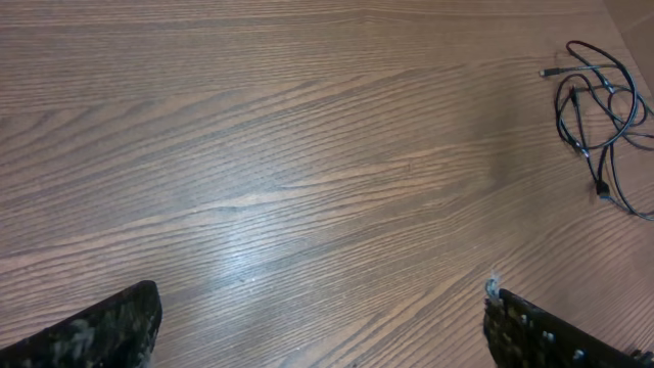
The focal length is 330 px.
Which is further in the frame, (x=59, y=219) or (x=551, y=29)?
(x=551, y=29)

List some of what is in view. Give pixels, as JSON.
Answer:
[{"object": "cables", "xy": [603, 102]}]

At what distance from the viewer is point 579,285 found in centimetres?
47.9

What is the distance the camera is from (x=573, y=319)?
18.04 inches

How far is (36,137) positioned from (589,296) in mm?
700

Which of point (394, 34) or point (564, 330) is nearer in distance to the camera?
point (564, 330)

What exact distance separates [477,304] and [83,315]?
43.3 centimetres

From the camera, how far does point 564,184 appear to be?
20.76 inches

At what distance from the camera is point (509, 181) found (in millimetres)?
486

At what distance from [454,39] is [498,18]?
5.18 inches

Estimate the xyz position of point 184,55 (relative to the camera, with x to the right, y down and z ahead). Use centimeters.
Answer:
(-15.8, -14.2, 36.3)

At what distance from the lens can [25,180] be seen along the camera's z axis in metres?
0.28

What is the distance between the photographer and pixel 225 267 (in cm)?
32.1

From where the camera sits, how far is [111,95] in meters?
0.33

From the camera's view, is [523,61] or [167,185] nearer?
[167,185]

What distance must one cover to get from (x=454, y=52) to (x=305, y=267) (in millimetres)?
406

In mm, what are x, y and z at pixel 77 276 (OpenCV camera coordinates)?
(-212, 78, 278)

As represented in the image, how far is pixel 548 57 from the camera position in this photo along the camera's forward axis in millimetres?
607
